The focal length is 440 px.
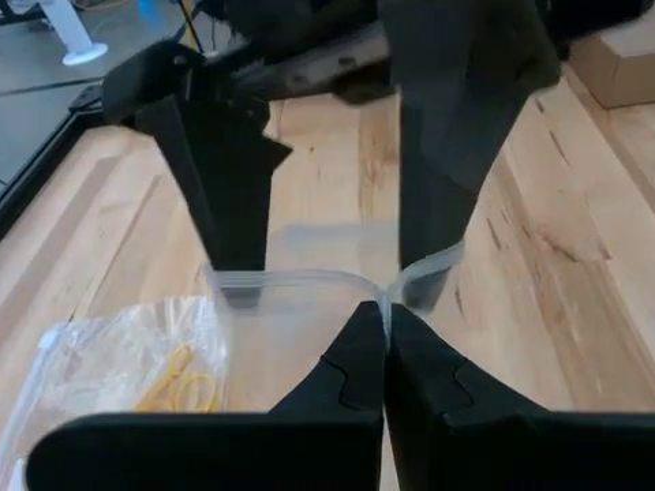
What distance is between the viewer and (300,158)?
0.449 m

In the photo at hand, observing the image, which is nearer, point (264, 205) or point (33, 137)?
point (264, 205)

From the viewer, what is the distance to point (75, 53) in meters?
3.122

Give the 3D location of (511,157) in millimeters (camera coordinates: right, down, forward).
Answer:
(165, -79, 391)

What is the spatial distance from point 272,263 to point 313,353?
3.66 inches

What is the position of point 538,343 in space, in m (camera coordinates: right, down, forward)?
(0.130, 0.060, 0.267)

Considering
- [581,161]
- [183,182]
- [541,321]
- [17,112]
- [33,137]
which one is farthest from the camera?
[17,112]

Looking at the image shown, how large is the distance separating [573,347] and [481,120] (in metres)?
0.199

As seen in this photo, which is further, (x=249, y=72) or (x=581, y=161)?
(x=581, y=161)

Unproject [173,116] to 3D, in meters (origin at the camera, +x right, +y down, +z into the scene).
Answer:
(-0.053, -0.045, 0.155)

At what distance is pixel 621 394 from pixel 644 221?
14.6 centimetres

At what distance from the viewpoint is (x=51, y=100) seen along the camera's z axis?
2736 millimetres

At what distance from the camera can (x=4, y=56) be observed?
347.4cm

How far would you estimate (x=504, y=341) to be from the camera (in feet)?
0.893

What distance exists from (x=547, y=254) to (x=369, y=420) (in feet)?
1.040

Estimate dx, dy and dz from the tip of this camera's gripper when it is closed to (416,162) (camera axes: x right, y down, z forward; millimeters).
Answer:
(11, -43, 11)

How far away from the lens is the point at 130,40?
123.20 inches

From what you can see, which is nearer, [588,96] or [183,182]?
[183,182]

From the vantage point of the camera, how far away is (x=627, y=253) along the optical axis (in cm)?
29.9

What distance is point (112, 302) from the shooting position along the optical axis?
14.13 inches

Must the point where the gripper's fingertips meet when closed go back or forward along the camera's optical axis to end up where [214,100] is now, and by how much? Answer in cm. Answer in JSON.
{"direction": "forward", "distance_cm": 4.8}

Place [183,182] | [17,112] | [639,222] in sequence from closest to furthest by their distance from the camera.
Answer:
[183,182]
[639,222]
[17,112]

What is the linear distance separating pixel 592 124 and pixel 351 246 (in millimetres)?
258

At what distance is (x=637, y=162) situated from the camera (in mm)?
356

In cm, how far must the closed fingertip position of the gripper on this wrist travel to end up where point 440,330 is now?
19.1

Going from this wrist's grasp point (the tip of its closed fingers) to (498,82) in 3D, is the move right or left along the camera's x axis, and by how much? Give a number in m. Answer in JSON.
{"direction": "right", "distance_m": 0.033}

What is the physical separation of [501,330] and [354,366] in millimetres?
235
